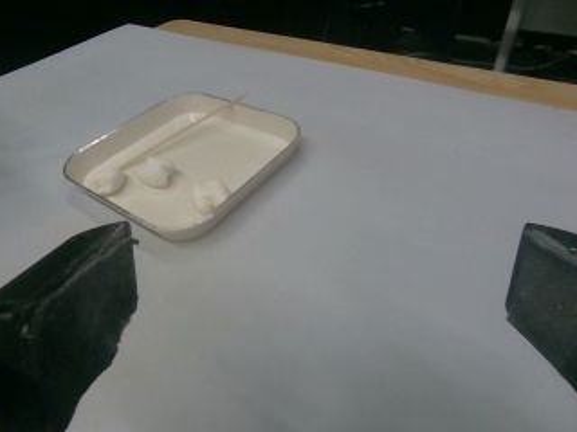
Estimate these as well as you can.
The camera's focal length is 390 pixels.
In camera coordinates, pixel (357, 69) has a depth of 17.0 inches.
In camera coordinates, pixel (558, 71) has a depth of 66.1 inches.
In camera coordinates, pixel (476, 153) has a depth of 12.0 inches.
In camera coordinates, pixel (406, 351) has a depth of 7.7 inches.
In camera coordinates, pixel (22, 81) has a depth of 19.0 inches.
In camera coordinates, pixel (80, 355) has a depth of 2.7 inches.
